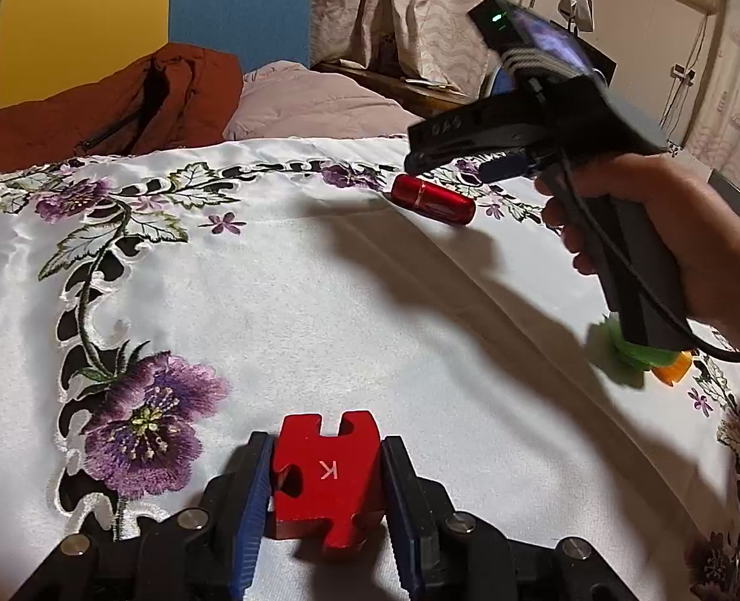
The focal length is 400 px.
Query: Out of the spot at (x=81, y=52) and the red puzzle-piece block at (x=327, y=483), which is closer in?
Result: The red puzzle-piece block at (x=327, y=483)
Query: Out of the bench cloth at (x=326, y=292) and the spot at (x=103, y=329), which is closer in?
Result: The spot at (x=103, y=329)
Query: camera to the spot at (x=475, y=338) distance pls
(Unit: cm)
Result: 20.2 centimeters
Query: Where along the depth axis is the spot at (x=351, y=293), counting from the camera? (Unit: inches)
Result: 8.1 inches
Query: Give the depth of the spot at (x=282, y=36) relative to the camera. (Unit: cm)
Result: 80.8 centimeters
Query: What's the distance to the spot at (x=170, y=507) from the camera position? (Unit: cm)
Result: 9.3 centimeters
